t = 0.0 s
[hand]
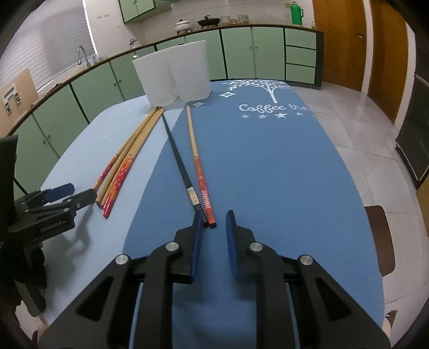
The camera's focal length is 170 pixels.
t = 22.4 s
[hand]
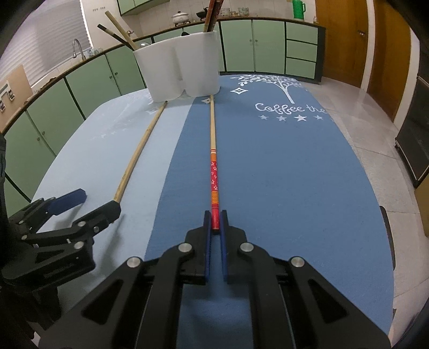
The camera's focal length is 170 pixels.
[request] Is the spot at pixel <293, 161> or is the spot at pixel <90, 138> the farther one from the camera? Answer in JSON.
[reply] {"value": "spot at pixel <90, 138>"}
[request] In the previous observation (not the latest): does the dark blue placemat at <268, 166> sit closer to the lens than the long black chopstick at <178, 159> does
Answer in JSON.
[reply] {"value": true}
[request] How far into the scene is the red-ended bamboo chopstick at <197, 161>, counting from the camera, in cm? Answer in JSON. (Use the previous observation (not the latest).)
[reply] {"value_cm": 18.2}
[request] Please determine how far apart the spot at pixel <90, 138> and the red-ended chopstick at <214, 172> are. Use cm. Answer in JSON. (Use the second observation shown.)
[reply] {"value_cm": 29.6}
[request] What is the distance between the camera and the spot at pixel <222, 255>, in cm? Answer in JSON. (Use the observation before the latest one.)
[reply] {"value_cm": 11.3}
